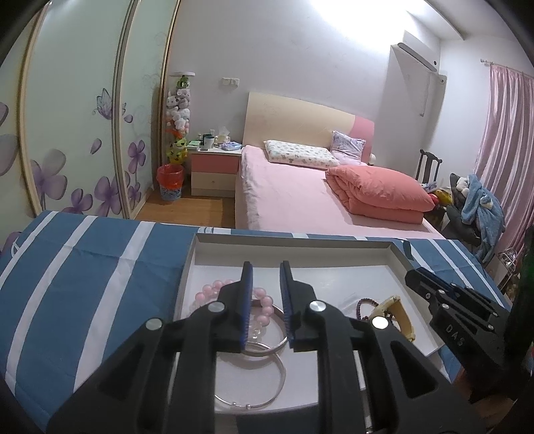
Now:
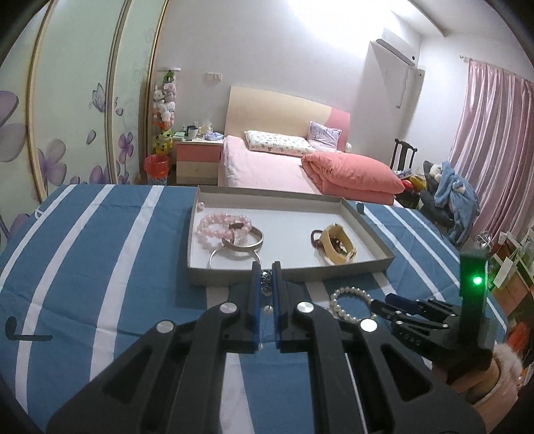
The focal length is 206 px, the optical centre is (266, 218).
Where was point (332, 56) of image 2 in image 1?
[353, 61]
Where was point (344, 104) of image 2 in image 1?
[367, 112]
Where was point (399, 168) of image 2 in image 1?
[424, 180]
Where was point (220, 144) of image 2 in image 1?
[237, 155]
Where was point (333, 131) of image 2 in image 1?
[357, 141]
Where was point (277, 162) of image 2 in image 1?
[299, 175]
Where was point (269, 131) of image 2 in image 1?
[290, 141]
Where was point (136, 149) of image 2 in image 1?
[148, 158]
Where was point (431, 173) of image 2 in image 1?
[458, 186]
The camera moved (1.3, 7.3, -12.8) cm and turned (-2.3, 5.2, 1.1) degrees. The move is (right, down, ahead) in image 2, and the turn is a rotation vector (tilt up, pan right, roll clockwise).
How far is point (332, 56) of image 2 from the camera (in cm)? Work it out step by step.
Match in image 1: (353, 61)
Lens distortion: too large to triangulate
Depth ≈ 178.0 cm
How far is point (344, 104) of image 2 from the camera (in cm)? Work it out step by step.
Match in image 1: (367, 112)
Lens distortion: too large to triangulate
Depth ≈ 216.4 cm
